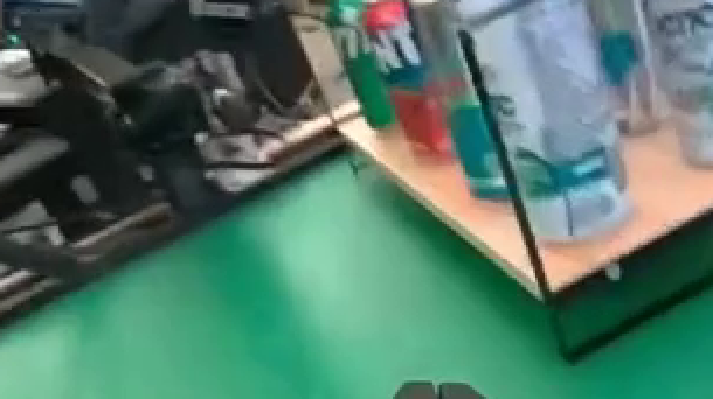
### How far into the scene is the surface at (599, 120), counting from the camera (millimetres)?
Approximately 382 millimetres

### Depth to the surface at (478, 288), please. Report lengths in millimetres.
Approximately 499 millimetres

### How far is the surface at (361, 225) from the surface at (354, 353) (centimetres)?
Approximately 19.4 centimetres

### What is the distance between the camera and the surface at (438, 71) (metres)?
Approximately 0.454 metres

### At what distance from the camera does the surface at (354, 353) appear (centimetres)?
Approximately 48.3 centimetres

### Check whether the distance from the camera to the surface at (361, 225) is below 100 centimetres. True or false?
True

